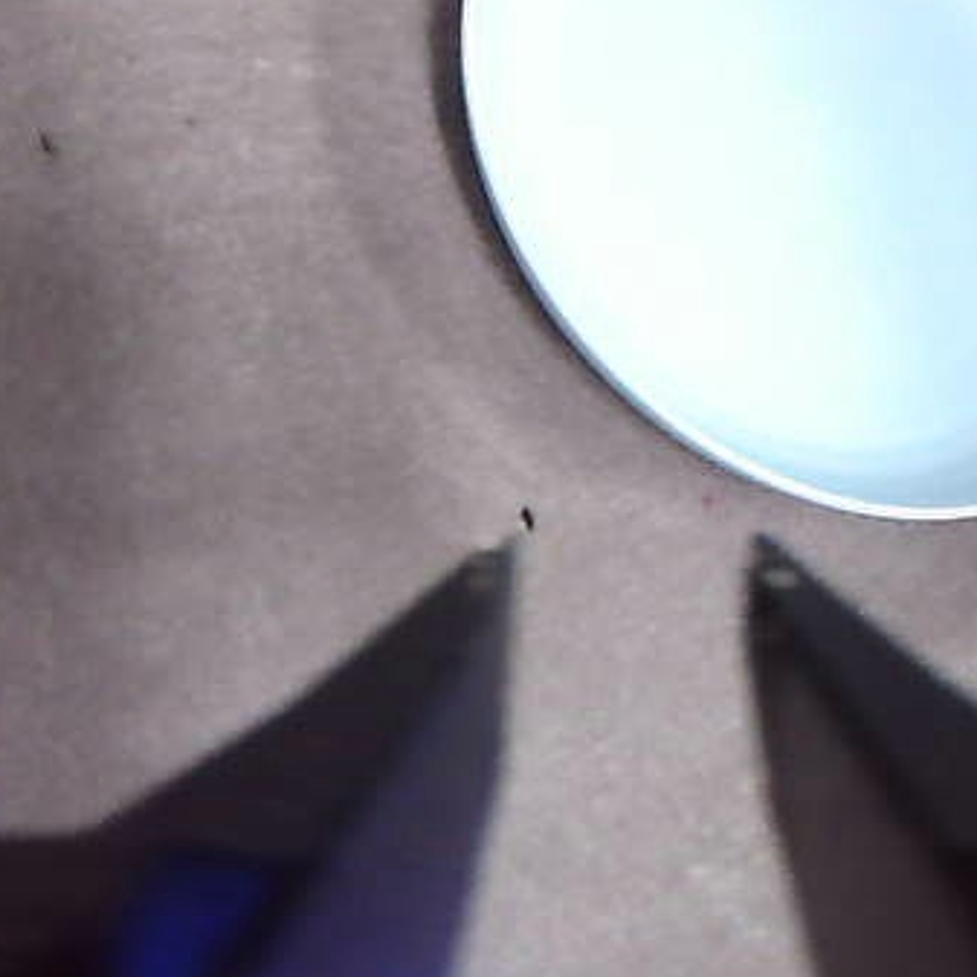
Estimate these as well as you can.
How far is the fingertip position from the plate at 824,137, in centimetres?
24.0
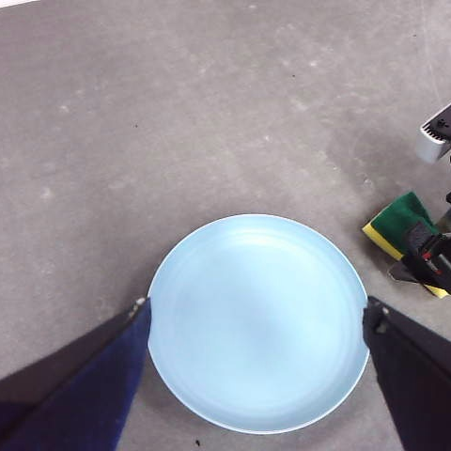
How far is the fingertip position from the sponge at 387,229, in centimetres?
34.1
